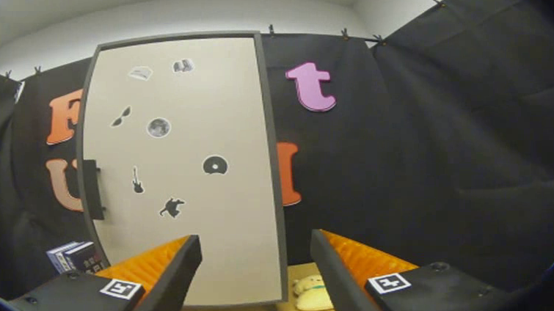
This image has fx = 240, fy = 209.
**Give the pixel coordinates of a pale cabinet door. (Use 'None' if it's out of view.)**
[189, 175]

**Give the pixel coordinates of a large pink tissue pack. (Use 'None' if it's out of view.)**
None

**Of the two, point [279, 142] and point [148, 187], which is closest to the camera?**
Point [148, 187]

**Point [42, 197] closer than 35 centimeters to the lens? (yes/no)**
No

